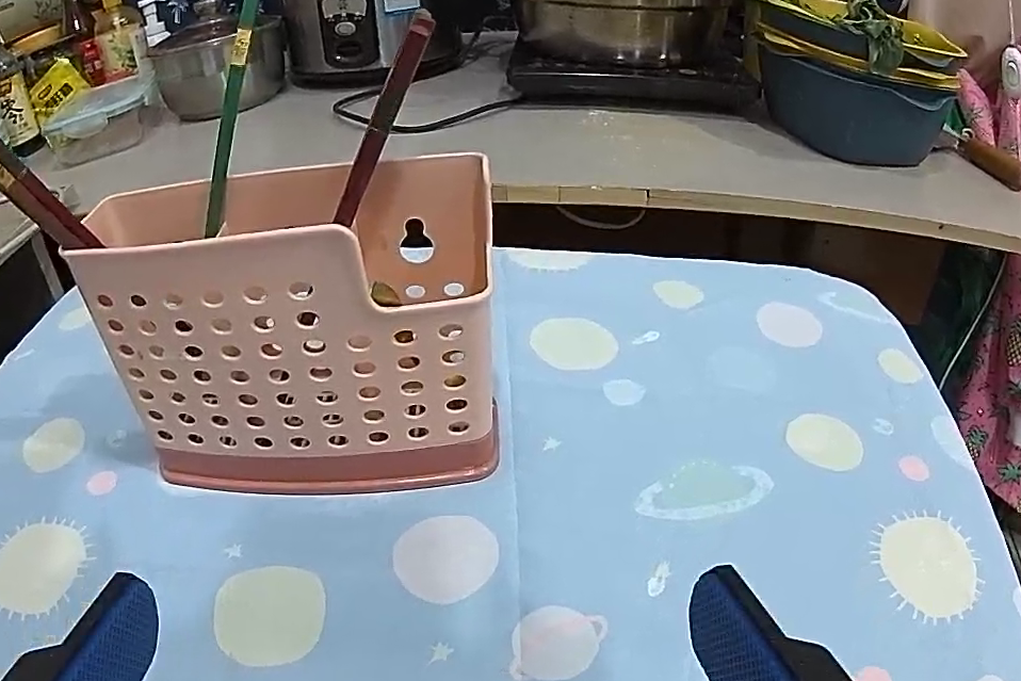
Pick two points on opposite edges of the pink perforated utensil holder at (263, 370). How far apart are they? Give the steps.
Real size ≈ 15.9 cm
Edge pixels: (272, 171), (301, 491)
Apparent size = √((301 - 272)² + (491 - 171)²) = 321 px
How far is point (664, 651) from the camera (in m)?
0.246
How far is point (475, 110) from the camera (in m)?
0.644
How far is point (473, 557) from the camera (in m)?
0.292
